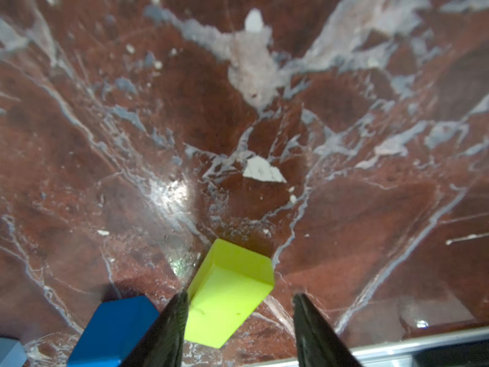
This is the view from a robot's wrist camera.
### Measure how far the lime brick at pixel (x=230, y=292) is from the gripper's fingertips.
Roughly 0.008 meters.

